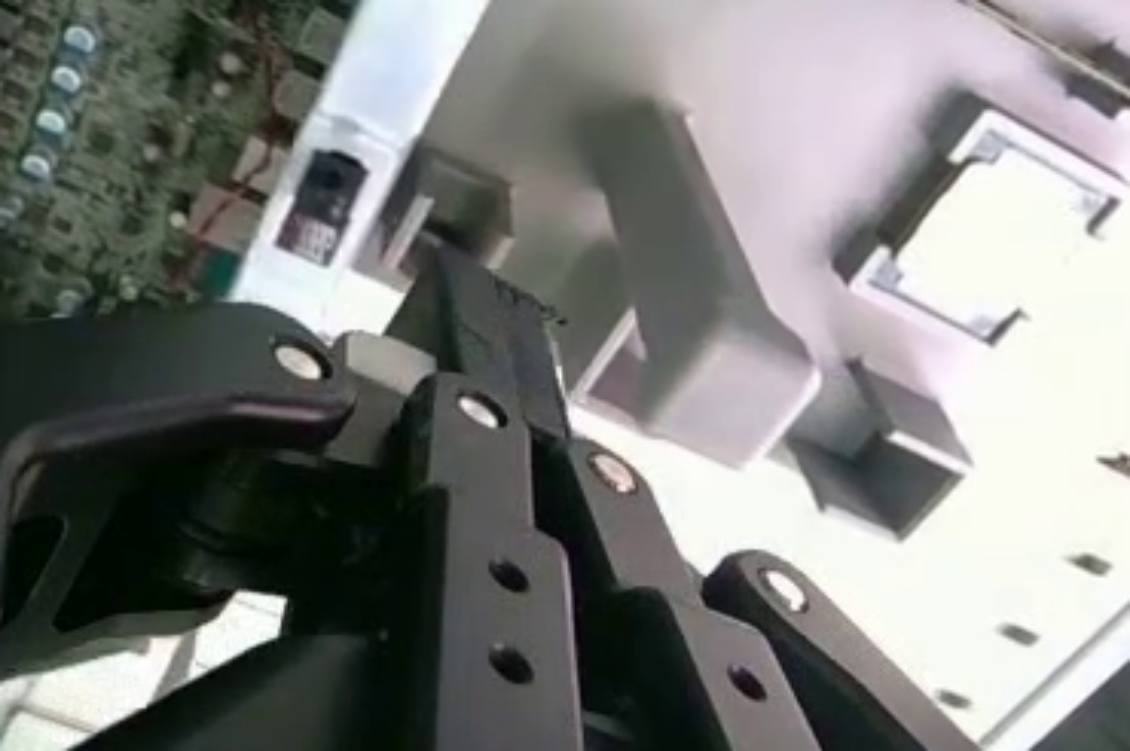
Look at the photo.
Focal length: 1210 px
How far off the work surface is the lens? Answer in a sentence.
The camera is at 13.5 in.
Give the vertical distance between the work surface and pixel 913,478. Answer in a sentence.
It's 1.2 in up.
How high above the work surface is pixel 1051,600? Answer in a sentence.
Its height is 0.0 in.
